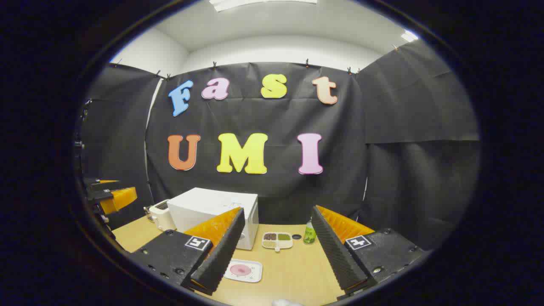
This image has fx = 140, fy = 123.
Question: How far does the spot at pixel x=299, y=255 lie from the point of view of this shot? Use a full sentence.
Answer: The spot at pixel x=299, y=255 is at a depth of 0.542 m.

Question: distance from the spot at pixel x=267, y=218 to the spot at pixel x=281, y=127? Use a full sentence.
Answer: The segment joining the spot at pixel x=267, y=218 and the spot at pixel x=281, y=127 has a length of 0.723 m.

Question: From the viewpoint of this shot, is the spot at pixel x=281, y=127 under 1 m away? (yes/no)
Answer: Yes

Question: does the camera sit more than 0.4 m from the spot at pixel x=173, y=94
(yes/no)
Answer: Yes

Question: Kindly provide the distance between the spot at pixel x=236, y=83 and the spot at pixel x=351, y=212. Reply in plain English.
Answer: Straight-line distance, the spot at pixel x=236, y=83 to the spot at pixel x=351, y=212: 1.389 m.

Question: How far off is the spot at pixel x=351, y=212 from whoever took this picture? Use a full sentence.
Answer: The depth of the spot at pixel x=351, y=212 is 0.910 m.

